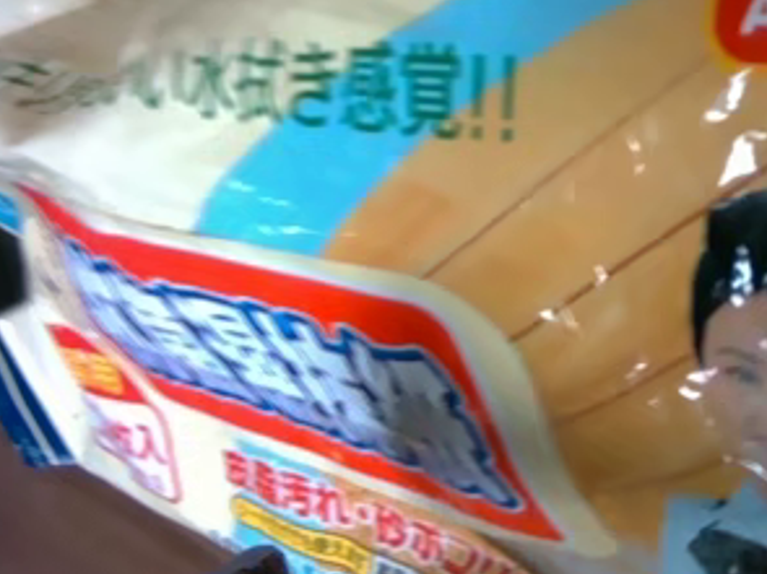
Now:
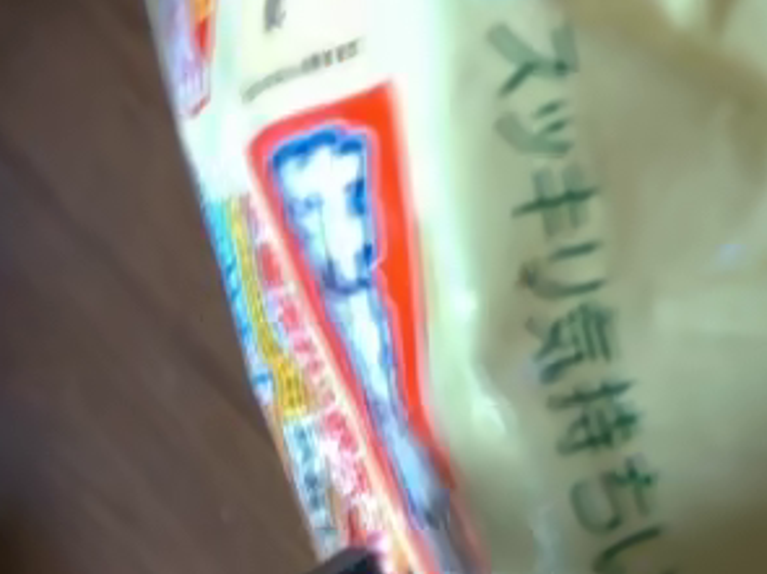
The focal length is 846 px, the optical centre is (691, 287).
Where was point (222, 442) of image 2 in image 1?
[114, 541]
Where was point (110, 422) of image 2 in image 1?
[27, 556]
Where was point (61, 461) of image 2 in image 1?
out of view
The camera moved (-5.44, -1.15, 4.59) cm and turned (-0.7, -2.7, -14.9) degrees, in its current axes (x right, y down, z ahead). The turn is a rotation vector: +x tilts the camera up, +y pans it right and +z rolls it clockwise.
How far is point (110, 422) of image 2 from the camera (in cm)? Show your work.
Match in image 1: (27, 556)
Lens distortion: too large to triangulate
Estimated depth: about 24.7 cm
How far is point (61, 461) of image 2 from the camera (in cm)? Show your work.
Match in image 1: out of view, so can't triangulate
Estimated depth: about 28.3 cm
